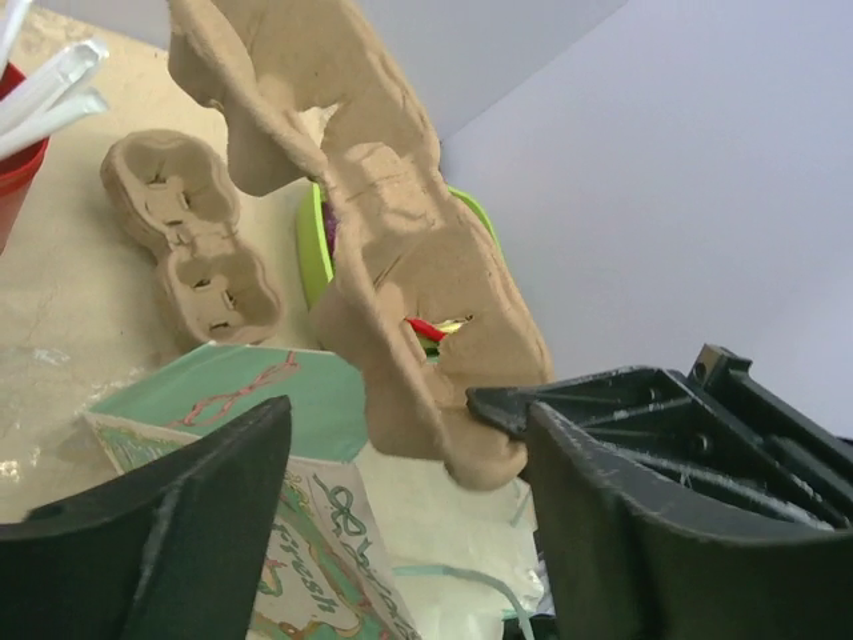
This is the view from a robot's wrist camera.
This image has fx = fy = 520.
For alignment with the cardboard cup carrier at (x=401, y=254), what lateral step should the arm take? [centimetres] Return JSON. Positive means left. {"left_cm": 0.4}
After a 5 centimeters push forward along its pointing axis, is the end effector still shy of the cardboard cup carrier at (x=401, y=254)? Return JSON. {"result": true}
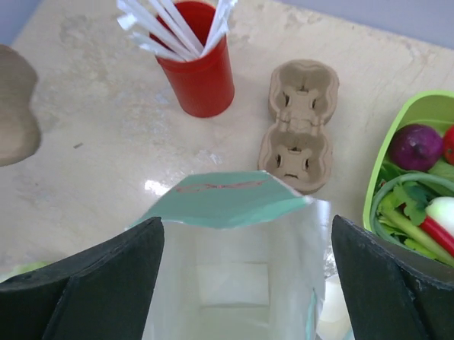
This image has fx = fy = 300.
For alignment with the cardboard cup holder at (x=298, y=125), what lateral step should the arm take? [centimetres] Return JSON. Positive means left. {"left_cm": -7.5}
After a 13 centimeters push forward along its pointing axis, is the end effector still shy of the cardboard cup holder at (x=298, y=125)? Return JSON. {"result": true}
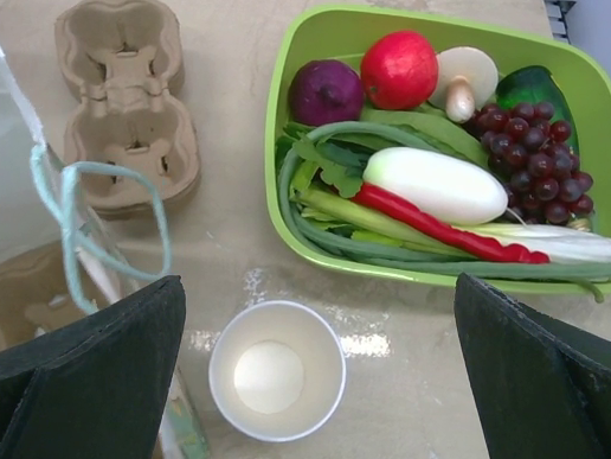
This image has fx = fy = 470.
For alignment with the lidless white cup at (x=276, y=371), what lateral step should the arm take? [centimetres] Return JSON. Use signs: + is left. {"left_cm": 3.9}
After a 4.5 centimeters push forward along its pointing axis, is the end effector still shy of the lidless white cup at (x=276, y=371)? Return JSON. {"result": true}
